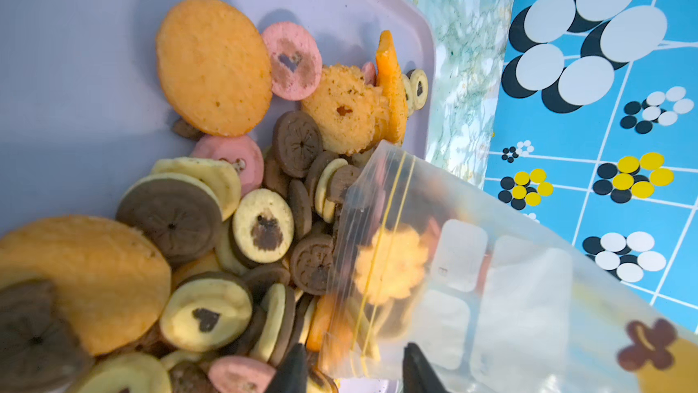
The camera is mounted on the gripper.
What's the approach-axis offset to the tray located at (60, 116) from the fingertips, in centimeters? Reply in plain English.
The tray lies ahead of the gripper tips, along the gripper axis, by 2.1 cm.
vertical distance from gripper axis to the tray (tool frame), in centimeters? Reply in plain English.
Aligning the fingers with the tray, as seen in the wrist camera, takes a vertical move of 7.3 cm up.
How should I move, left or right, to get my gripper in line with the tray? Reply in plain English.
To line up with the tray, the gripper must shift left.
